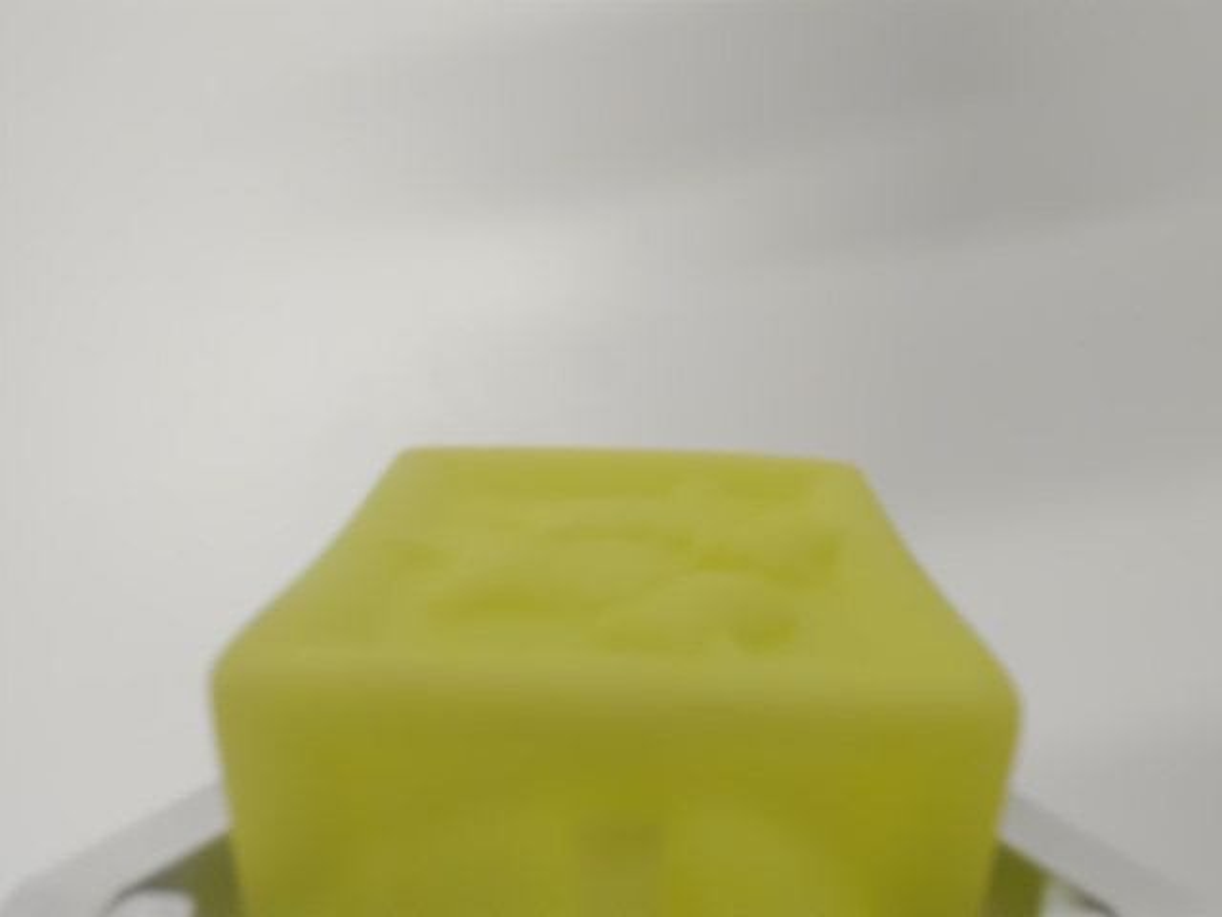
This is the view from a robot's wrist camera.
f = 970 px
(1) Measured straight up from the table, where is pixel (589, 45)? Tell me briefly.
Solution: Its height is 0.0 centimetres.
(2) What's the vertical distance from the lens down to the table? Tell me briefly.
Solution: It's 34.7 centimetres up.
